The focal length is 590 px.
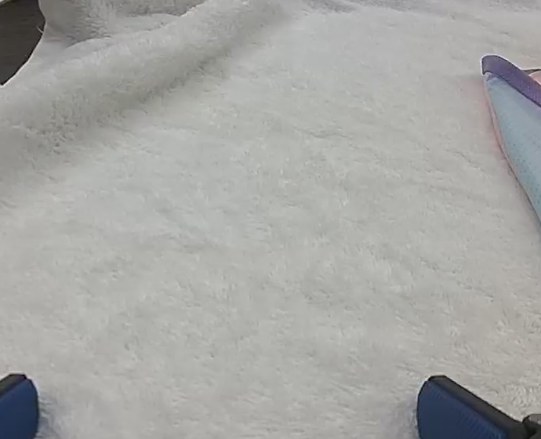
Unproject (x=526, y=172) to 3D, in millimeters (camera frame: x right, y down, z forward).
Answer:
(120, -23, 255)

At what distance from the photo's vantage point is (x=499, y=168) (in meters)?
0.265

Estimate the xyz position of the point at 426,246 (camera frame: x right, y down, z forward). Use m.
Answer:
(0.059, 0.010, 0.214)

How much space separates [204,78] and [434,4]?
0.269 meters

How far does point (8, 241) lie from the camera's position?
20.1 centimetres

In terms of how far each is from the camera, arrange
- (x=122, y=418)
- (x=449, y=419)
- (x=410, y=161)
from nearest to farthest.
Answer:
(x=449, y=419) → (x=122, y=418) → (x=410, y=161)

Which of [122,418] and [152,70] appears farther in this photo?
[152,70]

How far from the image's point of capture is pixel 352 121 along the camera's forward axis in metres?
0.293

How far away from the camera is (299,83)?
32.7 centimetres

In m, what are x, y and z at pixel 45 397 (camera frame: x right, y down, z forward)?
(-0.062, 0.050, 0.150)

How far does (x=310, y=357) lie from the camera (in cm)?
16.9

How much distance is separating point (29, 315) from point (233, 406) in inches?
2.86

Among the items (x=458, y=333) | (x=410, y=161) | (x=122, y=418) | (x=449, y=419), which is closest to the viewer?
(x=449, y=419)

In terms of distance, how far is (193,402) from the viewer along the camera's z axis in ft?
0.502

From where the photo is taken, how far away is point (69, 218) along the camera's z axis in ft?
0.706

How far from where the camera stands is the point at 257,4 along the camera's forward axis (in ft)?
1.285

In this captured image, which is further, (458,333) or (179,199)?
(179,199)

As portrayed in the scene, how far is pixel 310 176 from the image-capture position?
0.816 ft

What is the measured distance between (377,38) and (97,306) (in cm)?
30.4

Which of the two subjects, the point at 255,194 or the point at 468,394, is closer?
the point at 468,394

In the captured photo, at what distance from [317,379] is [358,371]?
13 mm

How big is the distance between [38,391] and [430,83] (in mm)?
285
